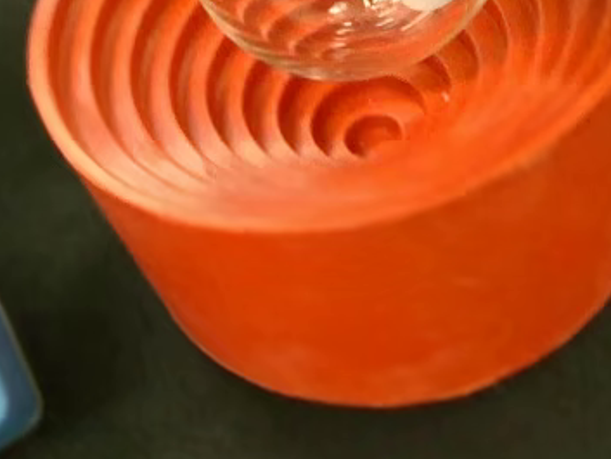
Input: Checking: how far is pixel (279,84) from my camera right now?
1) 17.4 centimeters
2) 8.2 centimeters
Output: 1)
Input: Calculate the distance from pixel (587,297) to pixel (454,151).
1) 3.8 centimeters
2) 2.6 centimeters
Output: 1)
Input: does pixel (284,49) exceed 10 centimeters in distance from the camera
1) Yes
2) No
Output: 1)
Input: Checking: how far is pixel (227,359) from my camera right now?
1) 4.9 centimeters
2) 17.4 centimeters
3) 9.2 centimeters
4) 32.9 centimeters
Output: 2)
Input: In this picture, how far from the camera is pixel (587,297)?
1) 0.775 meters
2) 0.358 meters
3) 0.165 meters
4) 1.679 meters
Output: 3)
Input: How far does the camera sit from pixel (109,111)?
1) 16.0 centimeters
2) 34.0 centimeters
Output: 1)
